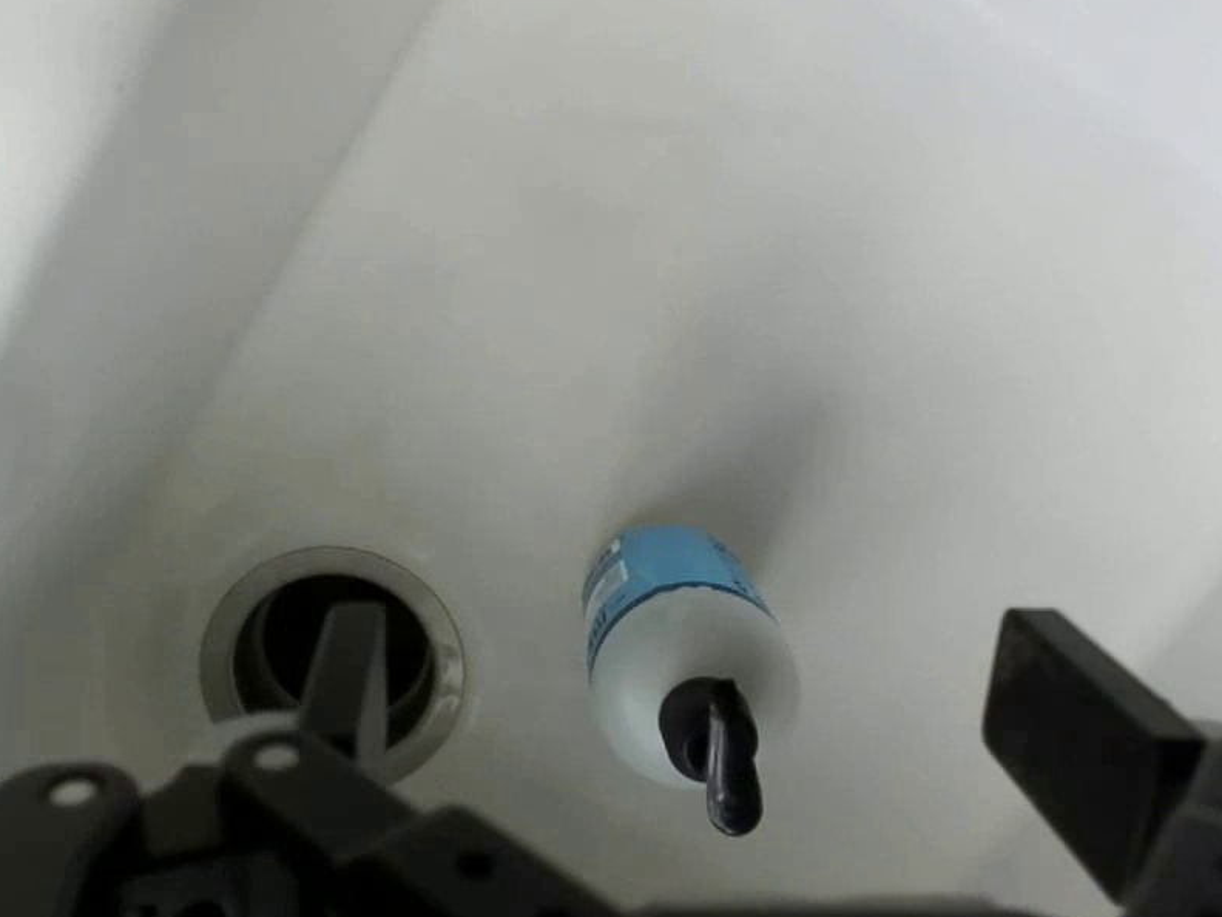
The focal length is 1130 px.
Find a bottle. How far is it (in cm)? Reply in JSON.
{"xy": [688, 661], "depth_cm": 34.9}
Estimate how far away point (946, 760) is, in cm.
48.6
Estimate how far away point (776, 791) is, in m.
0.494
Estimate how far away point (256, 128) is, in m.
0.316
